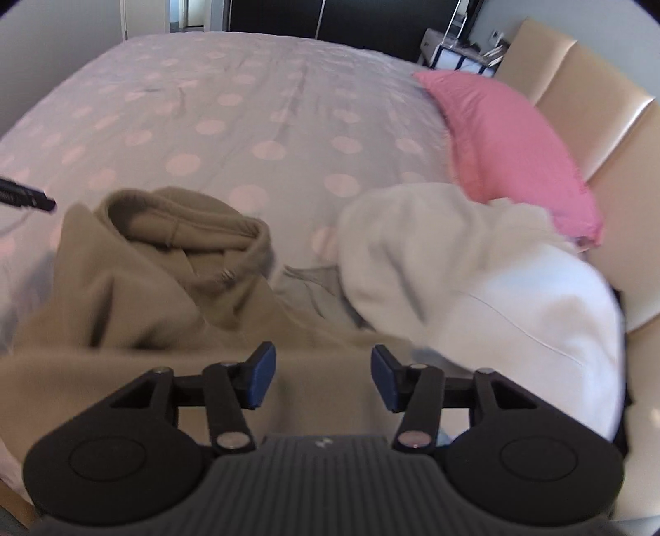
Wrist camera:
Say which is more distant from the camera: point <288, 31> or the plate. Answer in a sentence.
I'd need a view that shows the plate, and this one doesn't.
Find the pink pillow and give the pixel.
<516, 144>
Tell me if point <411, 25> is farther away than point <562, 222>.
yes
